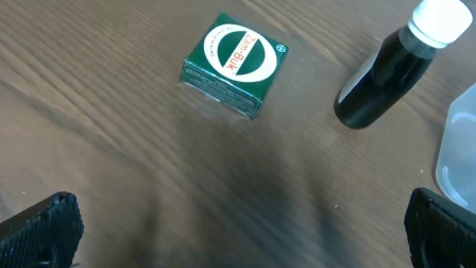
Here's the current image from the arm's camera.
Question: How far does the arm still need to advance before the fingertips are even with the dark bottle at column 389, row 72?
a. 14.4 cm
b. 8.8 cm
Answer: a

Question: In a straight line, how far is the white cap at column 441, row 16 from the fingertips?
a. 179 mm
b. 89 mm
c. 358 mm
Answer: a

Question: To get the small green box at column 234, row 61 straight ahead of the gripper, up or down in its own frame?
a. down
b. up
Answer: a

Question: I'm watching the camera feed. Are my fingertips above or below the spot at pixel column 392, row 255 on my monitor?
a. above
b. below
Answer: a

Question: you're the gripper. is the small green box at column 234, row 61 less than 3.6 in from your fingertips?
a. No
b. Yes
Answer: a

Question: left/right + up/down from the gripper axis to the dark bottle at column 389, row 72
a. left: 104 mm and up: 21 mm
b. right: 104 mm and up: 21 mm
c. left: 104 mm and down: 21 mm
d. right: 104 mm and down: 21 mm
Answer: d

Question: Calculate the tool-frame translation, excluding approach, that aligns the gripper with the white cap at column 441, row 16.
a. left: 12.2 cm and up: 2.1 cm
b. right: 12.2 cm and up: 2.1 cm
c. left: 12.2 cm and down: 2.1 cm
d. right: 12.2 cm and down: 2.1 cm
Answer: b

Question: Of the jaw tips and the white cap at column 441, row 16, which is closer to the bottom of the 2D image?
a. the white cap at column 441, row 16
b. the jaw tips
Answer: b

